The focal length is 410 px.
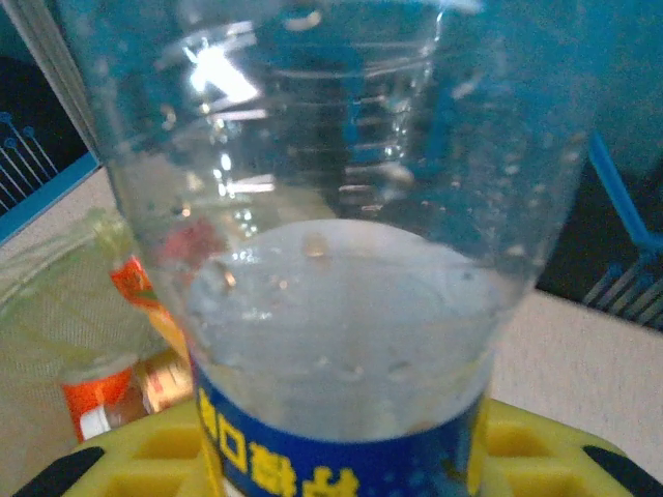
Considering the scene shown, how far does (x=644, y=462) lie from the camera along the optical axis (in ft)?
1.52

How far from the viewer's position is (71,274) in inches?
12.16

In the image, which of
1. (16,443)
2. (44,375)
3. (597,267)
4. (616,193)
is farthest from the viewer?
(597,267)

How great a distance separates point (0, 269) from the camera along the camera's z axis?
0.28 meters

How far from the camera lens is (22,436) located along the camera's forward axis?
27.9cm

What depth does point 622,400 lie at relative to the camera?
50.7 cm

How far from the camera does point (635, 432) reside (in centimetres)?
48.3

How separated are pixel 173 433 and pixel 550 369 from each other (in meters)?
0.57

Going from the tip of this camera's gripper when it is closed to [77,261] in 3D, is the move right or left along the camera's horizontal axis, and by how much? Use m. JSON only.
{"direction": "left", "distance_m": 0.197}

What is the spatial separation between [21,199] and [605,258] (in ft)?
3.14

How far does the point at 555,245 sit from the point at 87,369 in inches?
21.76

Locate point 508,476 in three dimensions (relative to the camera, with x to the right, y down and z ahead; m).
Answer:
(0.025, 0.032, 0.057)

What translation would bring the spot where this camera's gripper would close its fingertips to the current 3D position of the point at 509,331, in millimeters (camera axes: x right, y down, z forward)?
(246, 77, 474)

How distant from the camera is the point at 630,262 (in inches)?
20.16

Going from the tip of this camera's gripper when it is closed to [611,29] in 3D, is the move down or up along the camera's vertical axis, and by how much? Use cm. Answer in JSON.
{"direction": "up", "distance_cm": 23.2}

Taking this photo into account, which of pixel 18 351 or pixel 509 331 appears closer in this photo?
pixel 18 351

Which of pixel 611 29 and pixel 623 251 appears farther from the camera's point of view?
pixel 623 251

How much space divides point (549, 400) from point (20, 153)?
923 mm

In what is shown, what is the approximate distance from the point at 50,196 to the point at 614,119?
36.00 inches

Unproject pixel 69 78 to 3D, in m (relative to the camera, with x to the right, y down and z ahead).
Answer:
(-0.470, -0.312, 0.716)

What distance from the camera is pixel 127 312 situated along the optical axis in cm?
35.3

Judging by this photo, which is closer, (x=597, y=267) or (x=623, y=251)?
(x=623, y=251)

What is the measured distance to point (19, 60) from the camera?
2.171 feet

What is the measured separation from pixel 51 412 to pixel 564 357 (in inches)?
22.72

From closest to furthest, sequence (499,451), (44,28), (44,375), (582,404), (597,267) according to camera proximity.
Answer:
1. (499,451)
2. (44,375)
3. (582,404)
4. (597,267)
5. (44,28)

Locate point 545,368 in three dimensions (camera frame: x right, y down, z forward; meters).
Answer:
(0.282, 0.153, 0.534)

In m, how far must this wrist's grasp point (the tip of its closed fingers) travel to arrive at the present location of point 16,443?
0.30
